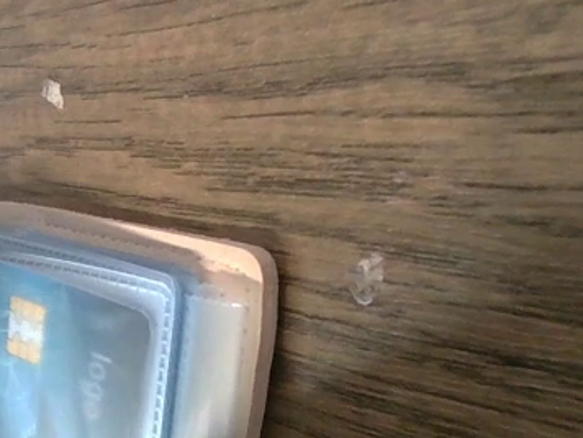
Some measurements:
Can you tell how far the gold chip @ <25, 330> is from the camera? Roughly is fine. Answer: 11 centimetres.
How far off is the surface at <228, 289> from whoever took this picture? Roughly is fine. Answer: 9 centimetres.
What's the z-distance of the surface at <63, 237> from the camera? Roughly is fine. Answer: 11 centimetres.
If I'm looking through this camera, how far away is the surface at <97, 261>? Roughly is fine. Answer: 10 centimetres.
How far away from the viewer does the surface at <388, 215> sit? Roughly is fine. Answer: 8 centimetres.
